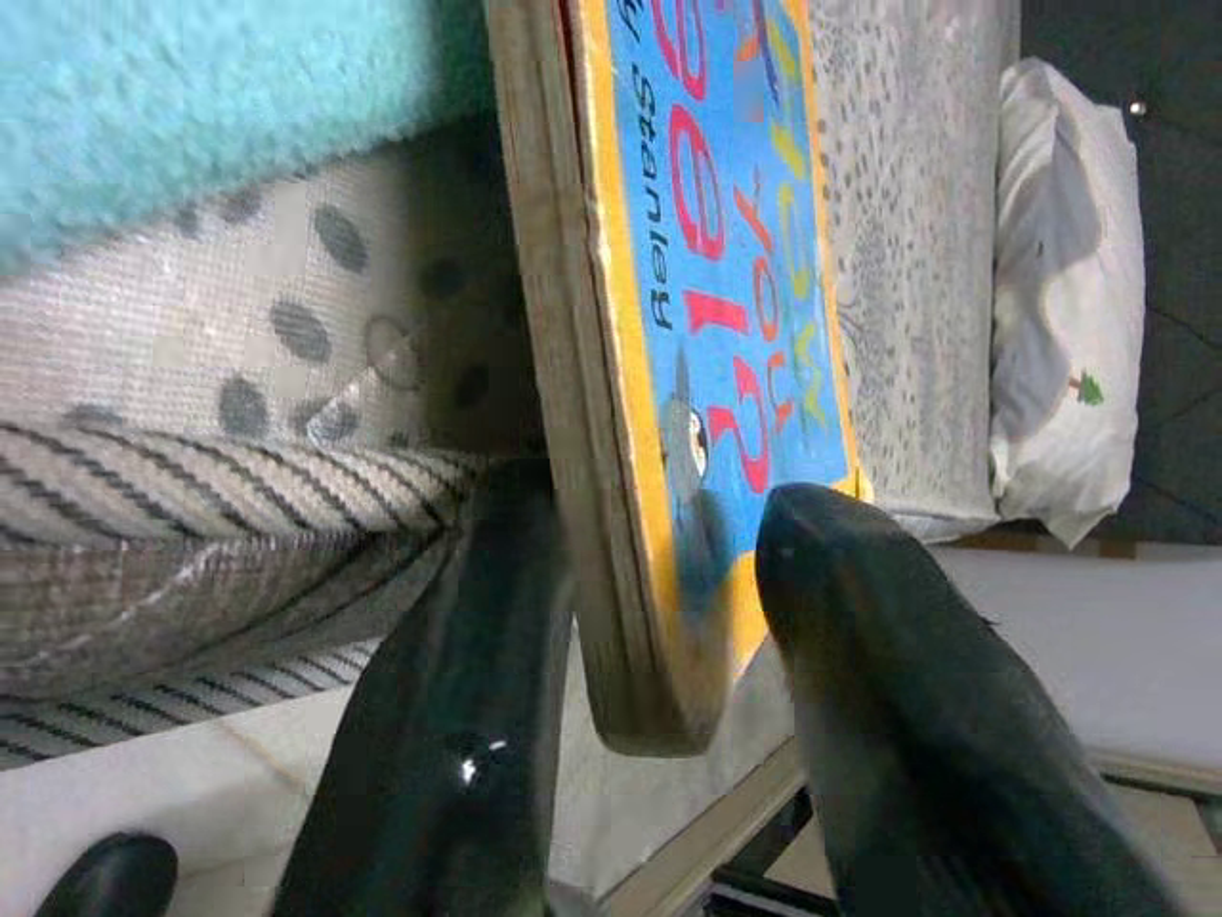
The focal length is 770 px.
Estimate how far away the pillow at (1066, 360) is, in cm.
103.5
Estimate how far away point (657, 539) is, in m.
0.085
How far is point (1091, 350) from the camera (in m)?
0.965
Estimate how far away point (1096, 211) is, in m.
0.971
